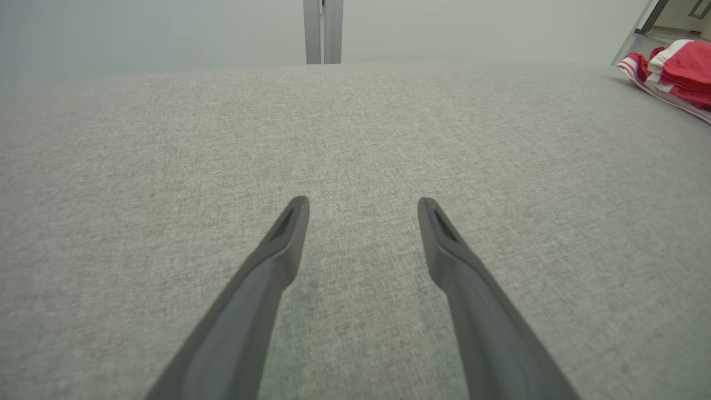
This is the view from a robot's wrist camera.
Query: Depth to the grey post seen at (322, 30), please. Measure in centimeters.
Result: 57
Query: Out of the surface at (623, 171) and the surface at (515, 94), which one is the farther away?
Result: surface at (515, 94)
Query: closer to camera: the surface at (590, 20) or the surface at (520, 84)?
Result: surface at (520, 84)
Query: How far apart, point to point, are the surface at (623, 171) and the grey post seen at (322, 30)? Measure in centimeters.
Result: 57
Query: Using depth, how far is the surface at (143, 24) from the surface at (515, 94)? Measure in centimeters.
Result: 62
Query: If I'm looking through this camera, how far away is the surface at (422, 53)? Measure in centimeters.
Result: 66
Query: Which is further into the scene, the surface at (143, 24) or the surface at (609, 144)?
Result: surface at (143, 24)
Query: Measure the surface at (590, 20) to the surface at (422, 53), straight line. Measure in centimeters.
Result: 53
